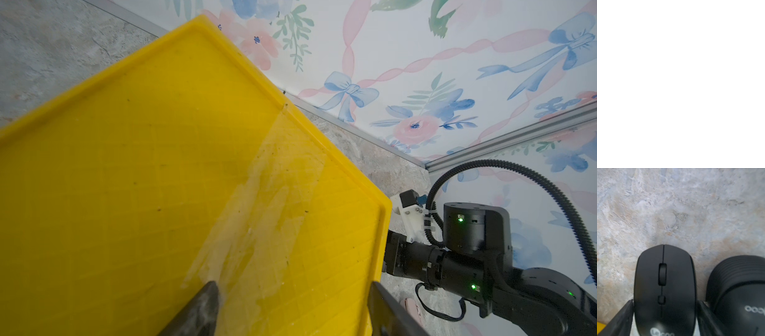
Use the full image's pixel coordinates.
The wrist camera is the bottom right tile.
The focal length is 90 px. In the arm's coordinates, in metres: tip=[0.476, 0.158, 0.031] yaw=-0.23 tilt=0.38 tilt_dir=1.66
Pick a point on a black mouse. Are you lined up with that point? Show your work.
Black mouse: at (663, 281)
Going straight down, the gripper lands at: (669, 305)
Offset right in the picture ≈ -0.003 m
Offset up in the picture ≈ 0.029 m
Picture right, in the arm's axes = (cos(yaw), sin(yaw)) = (cos(-0.23), sin(-0.23)) = (0.974, -0.228)
Picture up, in the arm's axes = (-sin(yaw), cos(yaw)) = (0.228, 0.974)
Move = offset right × picture right + offset up × picture up = -0.003 × (0.974, -0.228) + 0.029 × (0.228, 0.974) = (0.004, 0.029) m
Target = tip + move = (0.476, 0.158) + (0.004, 0.029) = (0.480, 0.187) m
Distance to move = √(0.004² + 0.029²) = 0.029 m
Lined up (within 0.02 m)? 0.029 ≥ 0.02, so no
